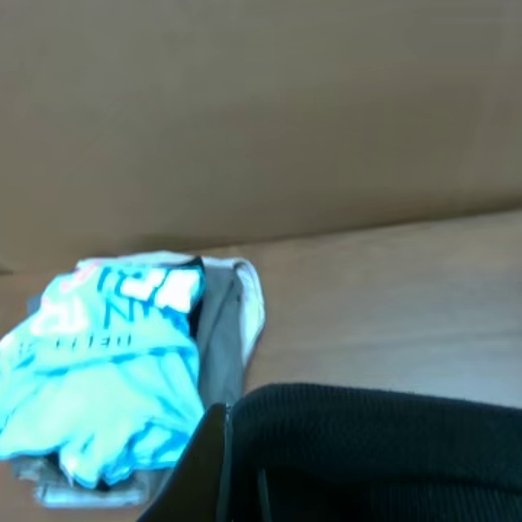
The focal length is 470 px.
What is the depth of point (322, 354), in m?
0.580
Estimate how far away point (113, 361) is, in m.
0.424
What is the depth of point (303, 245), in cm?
66.6
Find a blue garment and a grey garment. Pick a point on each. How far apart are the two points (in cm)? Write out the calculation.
Blue garment: pixel (89, 398), depth ≈ 41.3 cm
Grey garment: pixel (218, 338), depth ≈ 52.4 cm
Gap across the image ≈ 11.2 cm
Depth gap = 52.4 - 41.3 = 11.1 cm
Total distance = sqrt(gap across the image^2 + depth gap^2) = sqrt(11.2^2 + 11.1^2) = 15.8 cm
